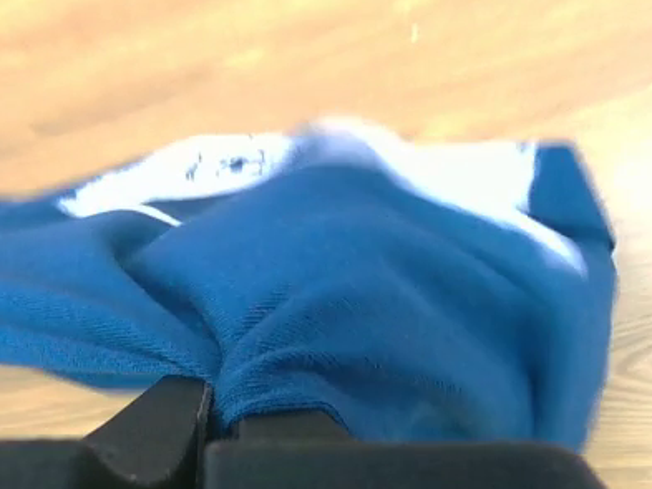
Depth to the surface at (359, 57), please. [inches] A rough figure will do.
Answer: 14 inches
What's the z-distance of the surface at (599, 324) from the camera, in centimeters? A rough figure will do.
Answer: 29 centimeters
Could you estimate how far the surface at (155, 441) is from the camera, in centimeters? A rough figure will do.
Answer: 8 centimeters
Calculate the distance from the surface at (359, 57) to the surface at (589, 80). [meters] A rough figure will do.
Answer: 0.12 meters
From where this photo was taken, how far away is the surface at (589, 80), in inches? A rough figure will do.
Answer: 13 inches
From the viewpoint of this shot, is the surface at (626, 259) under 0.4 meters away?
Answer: yes
